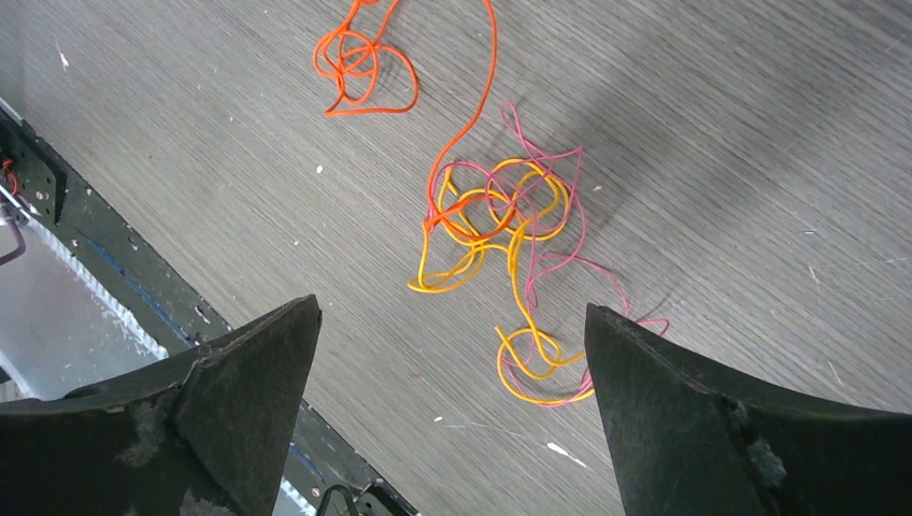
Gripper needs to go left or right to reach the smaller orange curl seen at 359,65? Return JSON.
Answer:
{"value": "left"}
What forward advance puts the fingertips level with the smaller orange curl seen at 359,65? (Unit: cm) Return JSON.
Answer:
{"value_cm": 16.6}
